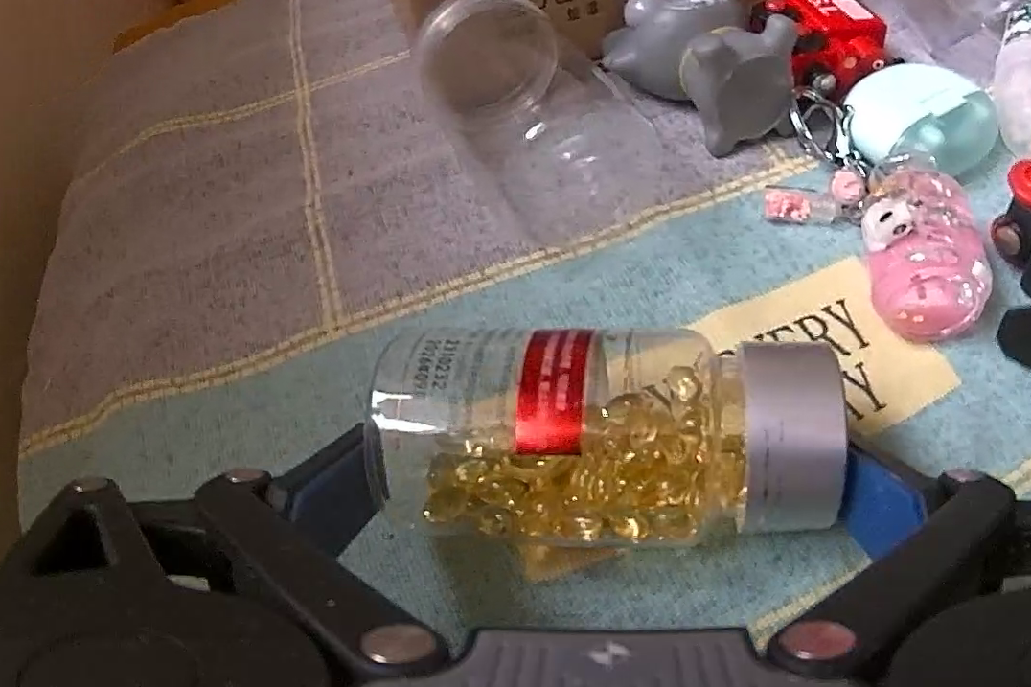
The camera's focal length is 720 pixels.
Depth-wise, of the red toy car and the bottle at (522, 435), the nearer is the bottle.
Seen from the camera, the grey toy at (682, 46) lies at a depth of 23.6 cm.
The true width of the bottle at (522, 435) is 4.1 cm.
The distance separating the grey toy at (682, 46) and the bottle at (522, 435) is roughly 15.9 cm.
